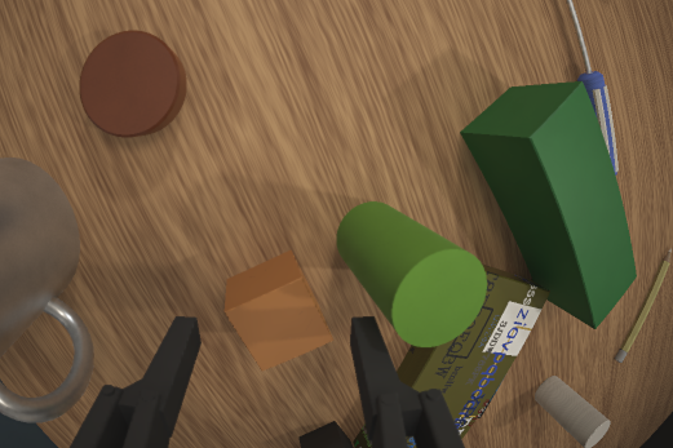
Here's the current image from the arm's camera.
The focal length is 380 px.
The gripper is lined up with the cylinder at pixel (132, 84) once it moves 0.061 m to the left and 0.104 m up.
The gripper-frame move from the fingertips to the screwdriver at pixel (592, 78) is 0.202 m to the right, 0.119 m up and 0.066 m forward.
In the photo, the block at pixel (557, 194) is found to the right of the gripper.
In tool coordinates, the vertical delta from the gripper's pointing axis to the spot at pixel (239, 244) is 0.022 m up.
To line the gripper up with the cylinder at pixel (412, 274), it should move 0.047 m to the right and 0.043 m up.
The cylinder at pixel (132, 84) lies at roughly 0.149 m from the camera.
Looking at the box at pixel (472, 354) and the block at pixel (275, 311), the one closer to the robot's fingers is the block.
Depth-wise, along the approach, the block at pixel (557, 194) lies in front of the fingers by 0.007 m.
